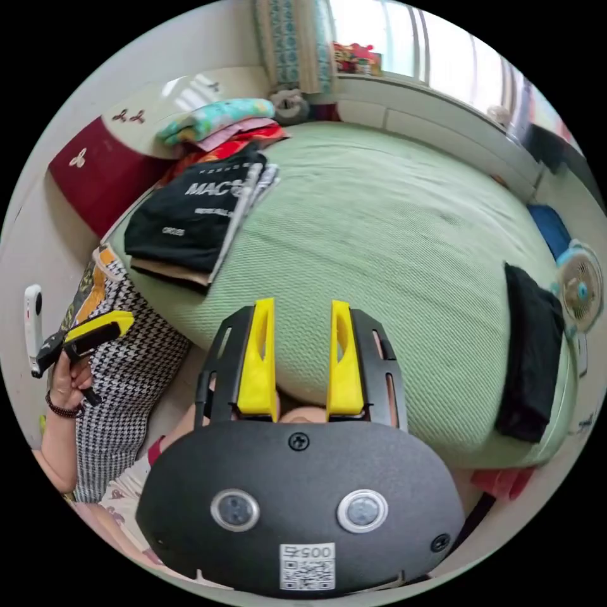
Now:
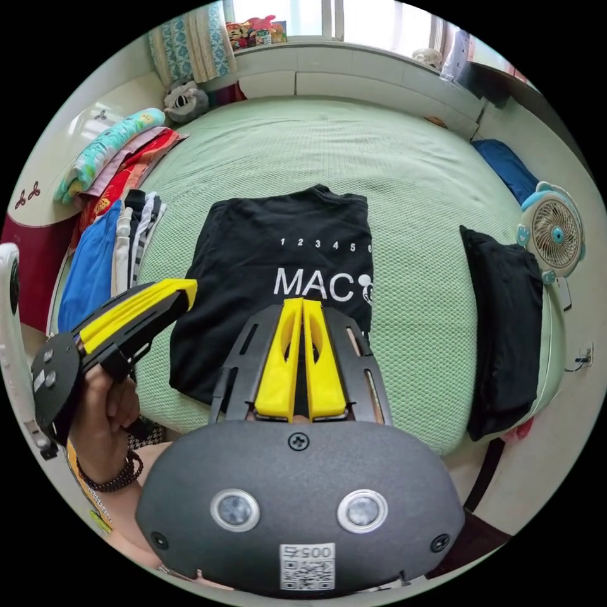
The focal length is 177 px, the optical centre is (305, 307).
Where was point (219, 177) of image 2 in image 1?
[329, 175]
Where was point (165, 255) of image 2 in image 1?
[278, 210]
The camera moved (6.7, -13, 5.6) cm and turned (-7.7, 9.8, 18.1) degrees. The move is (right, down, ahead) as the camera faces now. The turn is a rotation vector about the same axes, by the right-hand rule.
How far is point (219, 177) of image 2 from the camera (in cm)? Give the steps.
In image 1: (329, 175)
Lens distortion: too large to triangulate
Depth ≈ 31.6 cm
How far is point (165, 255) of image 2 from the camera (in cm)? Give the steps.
In image 1: (278, 210)
Lens distortion: too large to triangulate
Depth ≈ 26.1 cm
